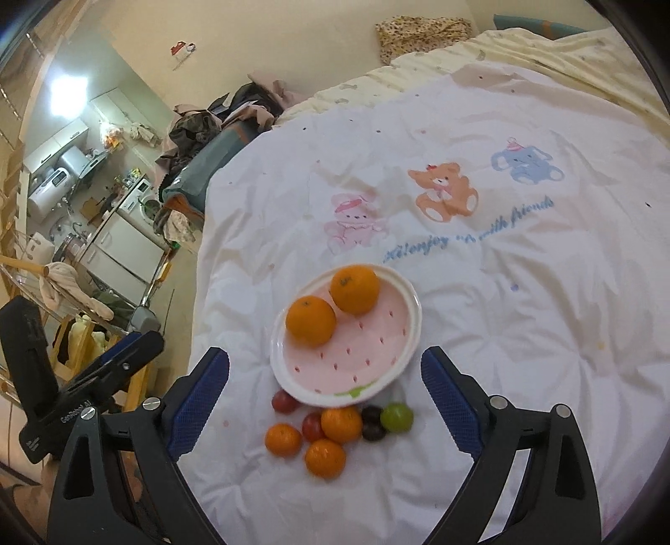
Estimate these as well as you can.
In camera coordinates, the spot at pixel (x=526, y=420) has a depth of 54 millimetres.
In camera coordinates, the spot at pixel (x=431, y=188) has a depth of 366 millimetres.
In camera coordinates, the spot at pixel (x=454, y=227) has a depth of 320 millimetres.
In camera coordinates, the spot at pixel (x=390, y=280) has a depth of 319 millimetres.
